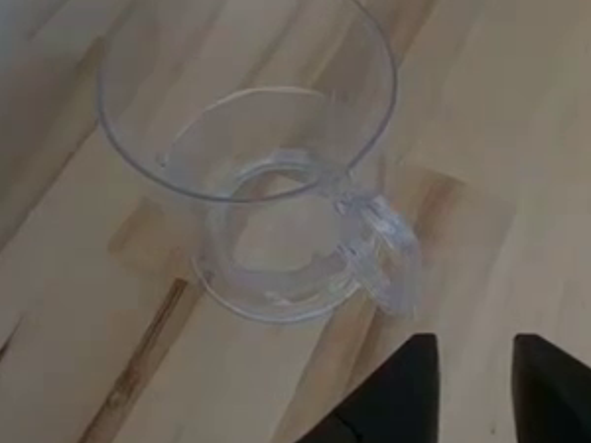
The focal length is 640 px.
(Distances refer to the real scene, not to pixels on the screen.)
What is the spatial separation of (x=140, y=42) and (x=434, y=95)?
0.122 m

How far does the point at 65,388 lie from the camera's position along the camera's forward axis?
215mm

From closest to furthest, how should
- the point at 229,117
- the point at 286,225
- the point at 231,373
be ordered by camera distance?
1. the point at 231,373
2. the point at 286,225
3. the point at 229,117

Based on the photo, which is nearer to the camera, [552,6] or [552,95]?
[552,95]

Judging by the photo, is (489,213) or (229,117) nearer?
(489,213)

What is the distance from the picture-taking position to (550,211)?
228mm

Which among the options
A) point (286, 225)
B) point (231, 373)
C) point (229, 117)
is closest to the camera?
point (231, 373)

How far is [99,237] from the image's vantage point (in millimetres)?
240

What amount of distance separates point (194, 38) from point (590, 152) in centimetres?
16.9

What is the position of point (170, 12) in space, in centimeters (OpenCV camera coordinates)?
(-5.1, -8.8, 29.0)

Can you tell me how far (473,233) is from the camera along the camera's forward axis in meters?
0.227

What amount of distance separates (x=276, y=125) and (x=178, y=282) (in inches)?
2.86

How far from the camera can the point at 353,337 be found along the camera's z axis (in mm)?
213

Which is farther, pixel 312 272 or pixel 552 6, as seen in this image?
pixel 552 6

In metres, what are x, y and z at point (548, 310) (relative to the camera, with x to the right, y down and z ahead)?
(0.088, 0.031, 0.210)

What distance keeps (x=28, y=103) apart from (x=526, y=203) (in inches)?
7.65

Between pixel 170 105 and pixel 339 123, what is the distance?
0.066 meters

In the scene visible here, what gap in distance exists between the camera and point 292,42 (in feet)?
0.910

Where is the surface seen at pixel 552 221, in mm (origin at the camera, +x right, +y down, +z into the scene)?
(96, 0, 226)

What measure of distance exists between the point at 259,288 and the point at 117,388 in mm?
54

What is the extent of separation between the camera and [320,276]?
22.5 cm

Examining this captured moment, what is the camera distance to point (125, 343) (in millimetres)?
220

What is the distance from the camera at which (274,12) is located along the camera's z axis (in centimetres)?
28.6
